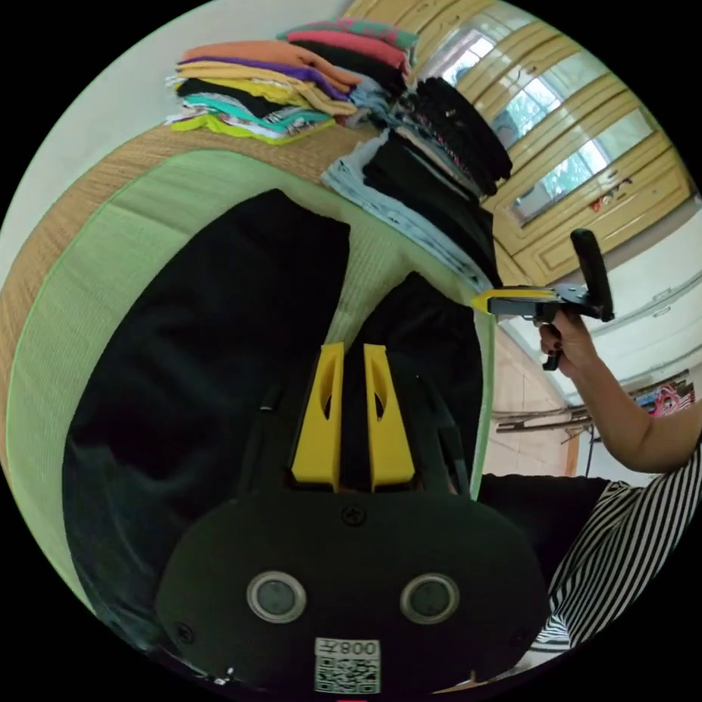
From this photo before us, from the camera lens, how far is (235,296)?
0.24m

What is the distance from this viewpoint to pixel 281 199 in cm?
29.7

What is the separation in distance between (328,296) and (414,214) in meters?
0.28

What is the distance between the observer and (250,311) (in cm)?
24.5

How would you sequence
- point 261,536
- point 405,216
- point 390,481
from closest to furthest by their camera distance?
1. point 261,536
2. point 390,481
3. point 405,216

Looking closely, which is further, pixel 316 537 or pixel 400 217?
pixel 400 217

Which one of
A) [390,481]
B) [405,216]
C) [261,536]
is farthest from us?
[405,216]

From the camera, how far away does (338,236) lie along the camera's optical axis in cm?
33.1

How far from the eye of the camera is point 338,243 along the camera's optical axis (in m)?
0.33

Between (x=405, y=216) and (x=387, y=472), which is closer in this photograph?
(x=387, y=472)

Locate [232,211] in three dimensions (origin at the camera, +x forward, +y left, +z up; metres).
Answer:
(0.261, 0.184, 0.215)

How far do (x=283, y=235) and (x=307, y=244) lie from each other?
0.131 ft

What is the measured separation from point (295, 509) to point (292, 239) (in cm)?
33.1

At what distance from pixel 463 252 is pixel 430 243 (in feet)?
0.28

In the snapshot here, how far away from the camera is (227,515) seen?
0.144 feet

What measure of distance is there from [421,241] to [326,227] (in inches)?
8.26

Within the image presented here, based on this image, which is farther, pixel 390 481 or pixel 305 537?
pixel 390 481

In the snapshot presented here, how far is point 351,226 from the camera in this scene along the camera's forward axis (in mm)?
359

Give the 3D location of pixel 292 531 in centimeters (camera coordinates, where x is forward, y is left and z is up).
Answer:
(4.2, 1.6, -4.6)

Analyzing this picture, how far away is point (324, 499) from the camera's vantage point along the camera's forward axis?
0.05 metres

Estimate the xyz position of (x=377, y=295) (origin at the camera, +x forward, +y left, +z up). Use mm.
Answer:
(341, -43, 91)

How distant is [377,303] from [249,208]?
26.0cm

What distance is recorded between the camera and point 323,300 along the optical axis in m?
0.29
